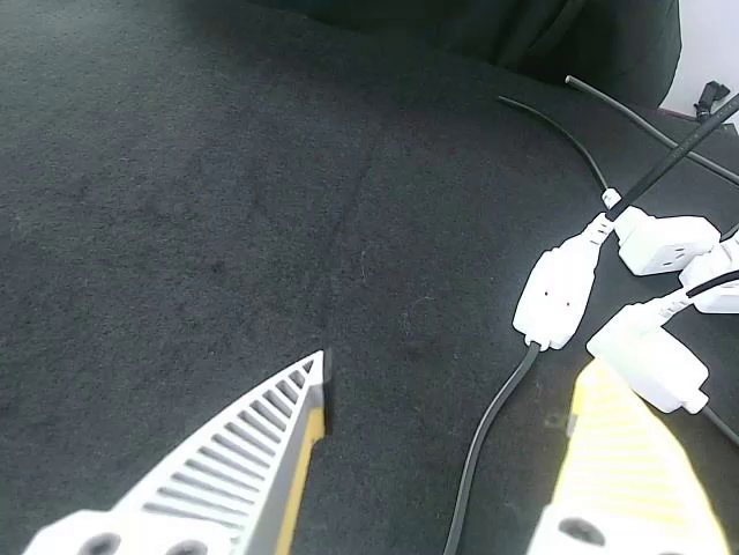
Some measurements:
What's the z-distance of the spot at pixel [628, 474] from the camera?
90mm
Tell me which of the long connector at [560, 288] and the black cloth at [208, 172] is more distant from the lens.
the black cloth
Estimate, in the real 3D scene, the distance from the spot at pixel [505, 59] to the spot at pixel [467, 41].
31mm
